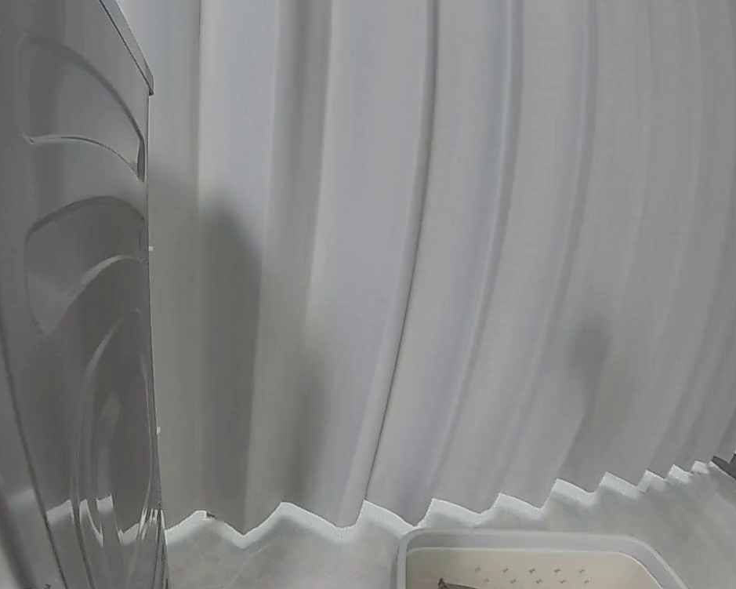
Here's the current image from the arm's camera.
Can you tell how far pixel (254, 49) is from the camera? 23.2 in, roughly.
Next: pixel (540, 445) or pixel (270, 257), which is closer to the camera? Pretty sure it's pixel (270, 257).
Please compare pixel (89, 115) and the basket at (581, 578) and say which is nearer to the camera. That's pixel (89, 115).
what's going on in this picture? there's a grey appliance-like panel on the left, a big pale pleated curtain or sheet behind it, and part of a light-coloured basket at the bottom.
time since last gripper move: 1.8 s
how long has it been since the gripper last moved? 1.8 s
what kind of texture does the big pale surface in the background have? long vertical folds
